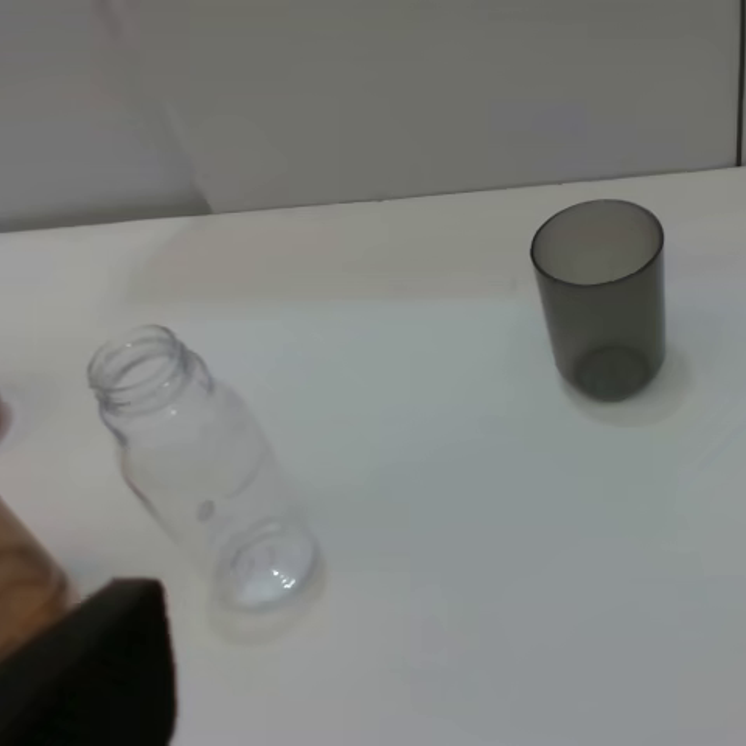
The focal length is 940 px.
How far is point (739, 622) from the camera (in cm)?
46.1
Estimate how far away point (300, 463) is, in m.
0.574
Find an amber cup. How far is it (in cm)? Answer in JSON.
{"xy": [14, 597], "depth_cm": 47.6}
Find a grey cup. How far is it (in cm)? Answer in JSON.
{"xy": [600, 297], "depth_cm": 48.5}
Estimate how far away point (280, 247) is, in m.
0.730
